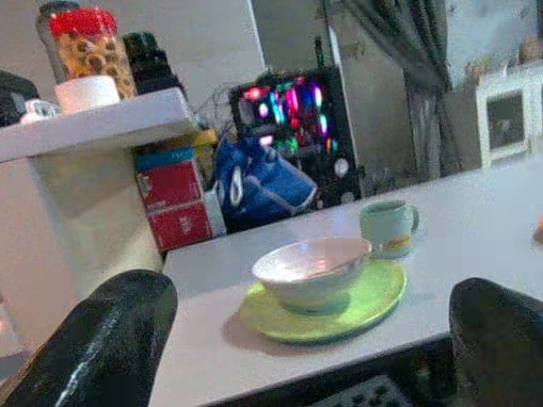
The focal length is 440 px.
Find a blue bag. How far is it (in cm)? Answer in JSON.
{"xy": [258, 188], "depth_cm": 115.9}
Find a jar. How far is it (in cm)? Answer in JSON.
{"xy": [94, 48], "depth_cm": 62.7}
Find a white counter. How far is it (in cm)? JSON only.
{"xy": [62, 128], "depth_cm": 50.6}
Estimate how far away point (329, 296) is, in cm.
51.0
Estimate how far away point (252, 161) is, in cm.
119.1
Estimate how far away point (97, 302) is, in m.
0.077
